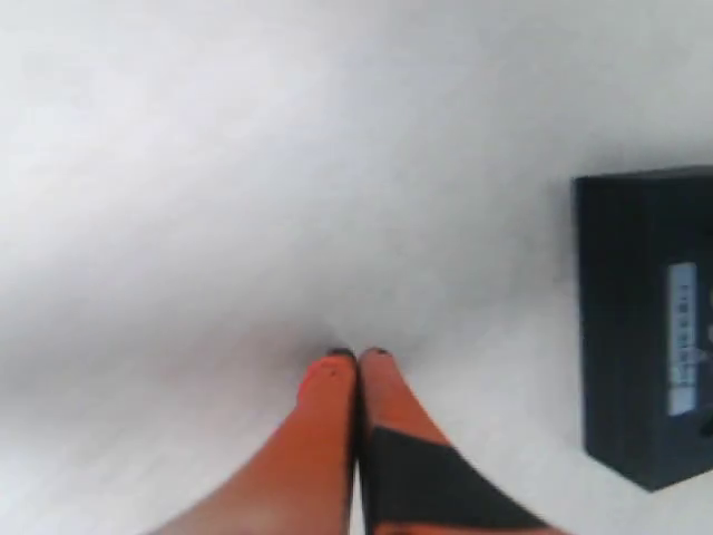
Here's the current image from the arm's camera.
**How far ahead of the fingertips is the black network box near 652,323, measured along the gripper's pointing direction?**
~21 mm

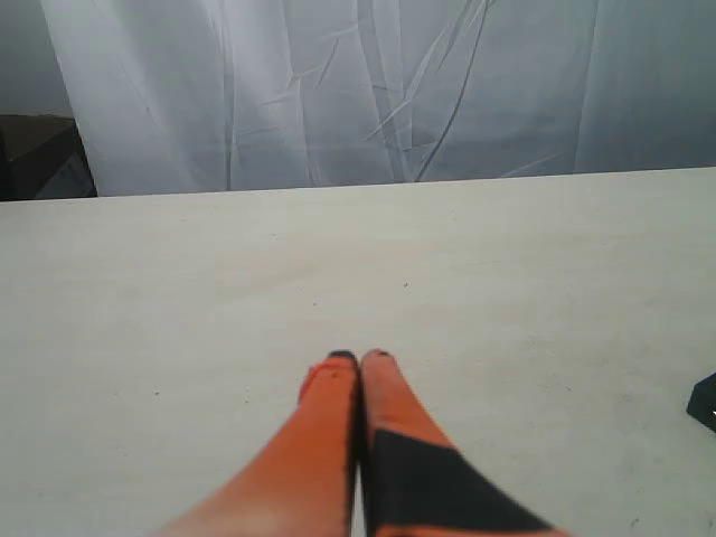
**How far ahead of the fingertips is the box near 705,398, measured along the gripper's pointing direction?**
~193 mm

